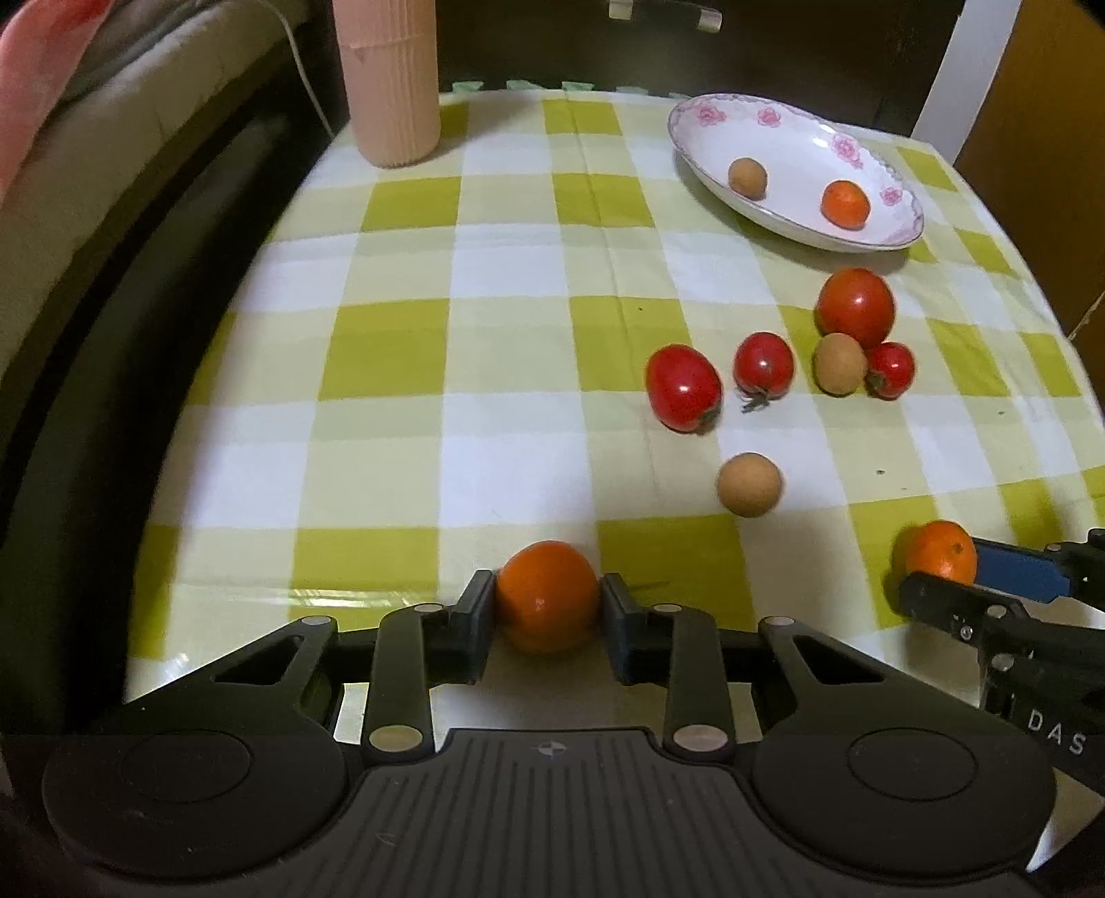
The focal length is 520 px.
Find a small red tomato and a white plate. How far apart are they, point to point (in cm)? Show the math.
Small red tomato: at (681, 378), depth ≈ 19.2 cm
White plate: at (803, 154), depth ≈ 30.9 cm
Gap in the image plane ≈ 25.2 cm
Depth gap = 30.9 - 19.2 = 11.7 cm
Distance = √(gap in the image plane² + depth gap²) = √(25.2² + 11.7²) = 27.8 cm
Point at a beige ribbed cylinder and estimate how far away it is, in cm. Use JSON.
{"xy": [385, 39], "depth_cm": 20.1}
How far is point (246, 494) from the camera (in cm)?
18.4
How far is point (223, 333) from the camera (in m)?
0.22
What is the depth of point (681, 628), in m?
0.10
